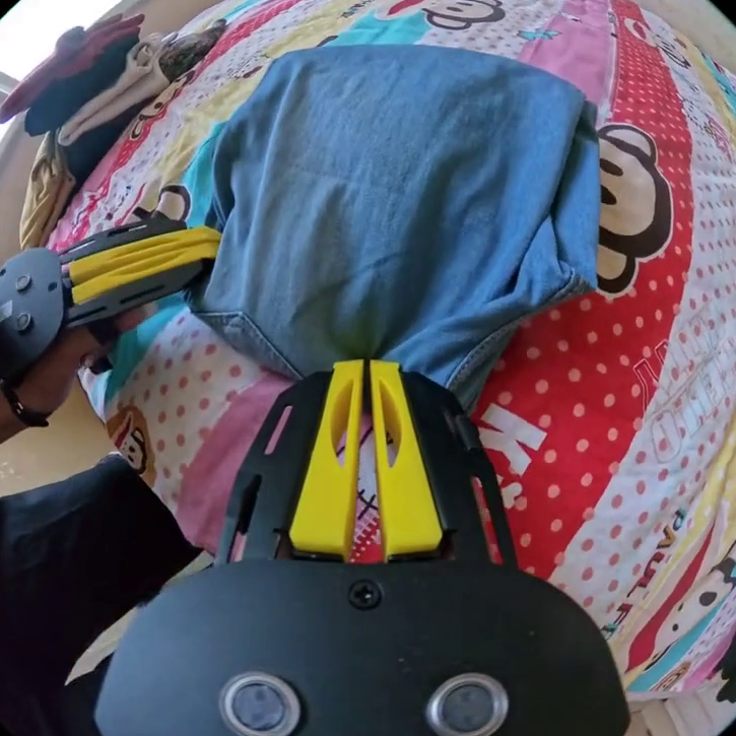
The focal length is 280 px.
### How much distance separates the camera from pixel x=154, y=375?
~20.5 centimeters

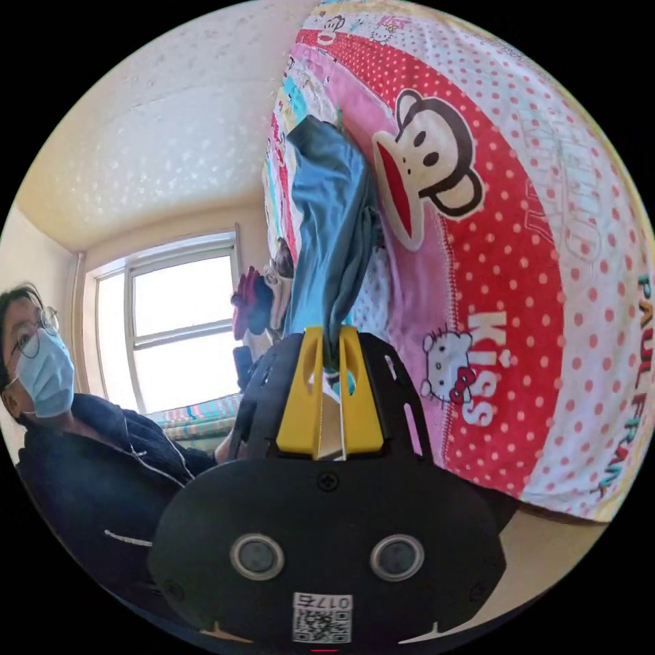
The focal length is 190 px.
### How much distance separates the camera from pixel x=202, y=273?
~147.7 centimeters

